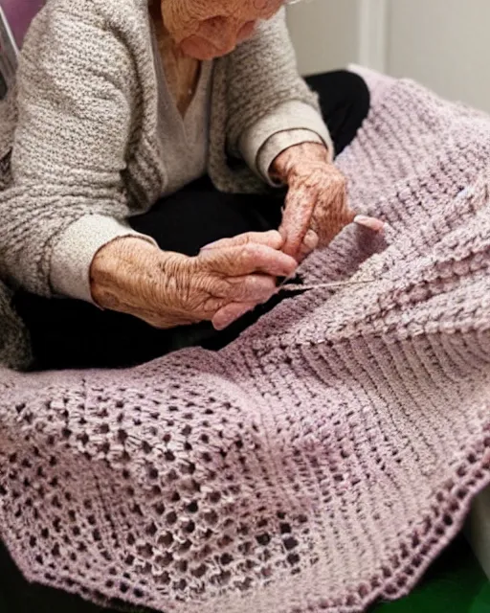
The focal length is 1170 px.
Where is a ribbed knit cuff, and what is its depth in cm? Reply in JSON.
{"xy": [83, 253], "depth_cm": 96.4}
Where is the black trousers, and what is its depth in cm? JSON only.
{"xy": [178, 235], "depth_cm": 105.5}
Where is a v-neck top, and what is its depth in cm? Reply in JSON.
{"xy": [182, 129], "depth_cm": 111.0}
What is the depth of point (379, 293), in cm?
95.3
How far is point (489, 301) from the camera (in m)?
0.885
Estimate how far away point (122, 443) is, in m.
0.898
